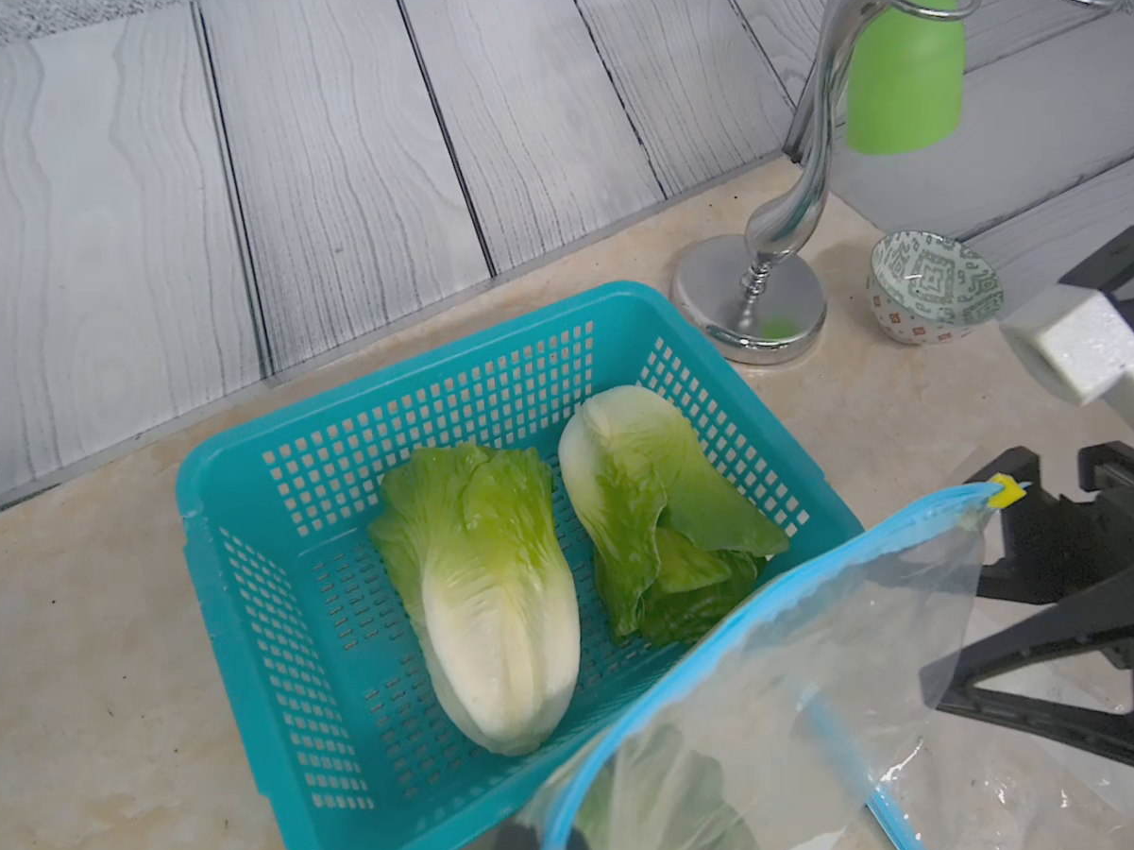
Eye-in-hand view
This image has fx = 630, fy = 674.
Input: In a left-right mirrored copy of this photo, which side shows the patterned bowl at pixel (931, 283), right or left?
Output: left
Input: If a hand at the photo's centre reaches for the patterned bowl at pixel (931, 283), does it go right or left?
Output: right
